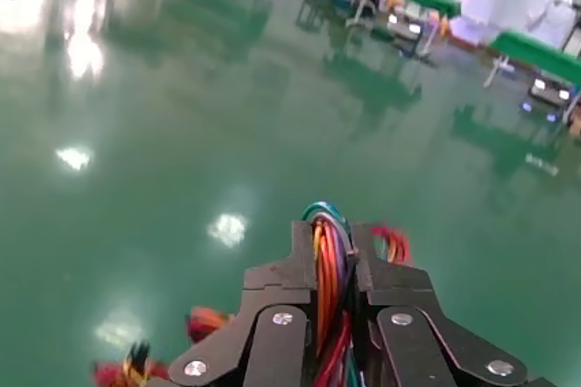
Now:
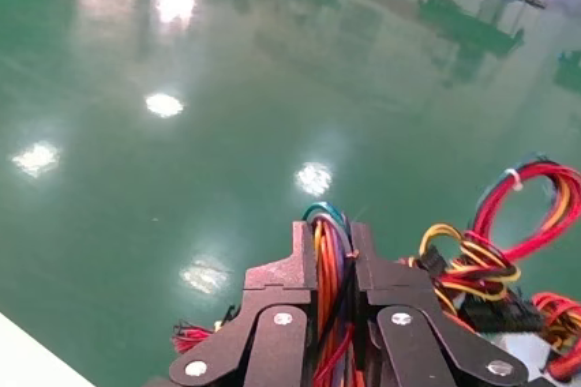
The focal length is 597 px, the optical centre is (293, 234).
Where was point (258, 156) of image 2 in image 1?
[171, 209]
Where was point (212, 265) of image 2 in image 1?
[126, 319]
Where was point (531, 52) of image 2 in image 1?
[428, 106]
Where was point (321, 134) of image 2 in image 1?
[234, 186]
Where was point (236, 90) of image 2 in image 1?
[149, 145]
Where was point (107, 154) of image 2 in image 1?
[18, 211]
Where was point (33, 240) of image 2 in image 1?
out of view
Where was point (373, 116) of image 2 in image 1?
[281, 169]
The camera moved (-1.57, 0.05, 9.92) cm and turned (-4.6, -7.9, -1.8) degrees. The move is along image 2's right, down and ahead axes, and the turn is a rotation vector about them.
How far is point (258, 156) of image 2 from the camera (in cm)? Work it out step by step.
Match in image 1: (171, 209)
Lens distortion: small
Without the rotation = (171, 209) rotated by (4.6, 7.9, 1.8) degrees = (256, 159)
Shift in y = 159 − 156 = 3 px, too small to triangulate
Estimated depth ≈ 231.4 cm
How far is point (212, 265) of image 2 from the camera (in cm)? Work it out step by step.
Match in image 1: (126, 319)
Lens distortion: small
Without the rotation = (126, 319) rotated by (4.6, 7.9, 1.8) degrees = (211, 265)
Shift in x = 211 − 212 = -1 px, too small to triangulate
Estimated depth ≈ 181.3 cm
